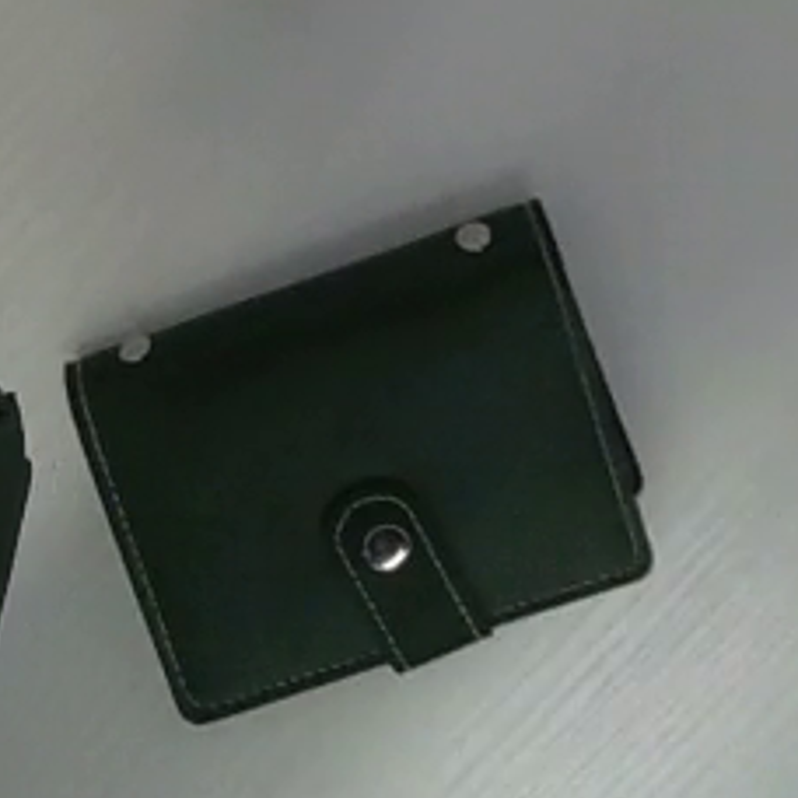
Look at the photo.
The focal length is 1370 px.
(1) From this photo, how wide is the black card holder @ [362, 467], in inches? A rough figure will do.
Solution: Probably around 4 inches.
(2) How far from the camera would you say the black card holder @ [362, 467] is, in inches? A rough figure will do.
Solution: It's about 11 inches away.
